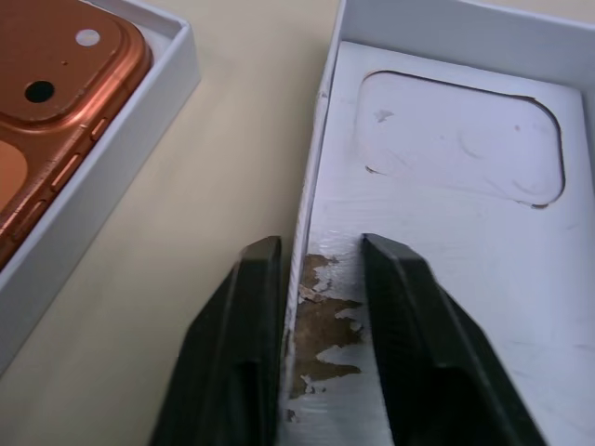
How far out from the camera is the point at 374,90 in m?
0.123

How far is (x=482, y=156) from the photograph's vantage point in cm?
11.9

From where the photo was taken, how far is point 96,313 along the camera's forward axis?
10.5 centimetres

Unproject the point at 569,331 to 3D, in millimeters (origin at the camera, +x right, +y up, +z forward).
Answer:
(77, -30, 100)

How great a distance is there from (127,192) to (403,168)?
0.088 m

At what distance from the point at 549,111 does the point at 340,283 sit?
101 millimetres

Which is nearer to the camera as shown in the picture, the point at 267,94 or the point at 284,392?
the point at 284,392

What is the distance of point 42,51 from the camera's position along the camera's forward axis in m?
0.106

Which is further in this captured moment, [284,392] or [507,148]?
[507,148]

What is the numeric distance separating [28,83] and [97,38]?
0.024 m

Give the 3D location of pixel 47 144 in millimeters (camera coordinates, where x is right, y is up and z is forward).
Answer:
(-65, 21, 96)

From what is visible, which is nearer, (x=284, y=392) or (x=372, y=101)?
(x=284, y=392)

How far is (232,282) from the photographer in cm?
7.1

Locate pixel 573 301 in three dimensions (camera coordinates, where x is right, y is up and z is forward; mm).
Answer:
(80, -23, 104)

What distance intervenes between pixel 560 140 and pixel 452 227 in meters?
0.056

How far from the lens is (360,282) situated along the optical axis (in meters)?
0.096

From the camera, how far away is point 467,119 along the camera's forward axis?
12.3 cm

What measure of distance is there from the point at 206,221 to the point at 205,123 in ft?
0.125

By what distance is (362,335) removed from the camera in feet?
0.297

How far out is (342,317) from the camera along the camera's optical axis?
92 millimetres
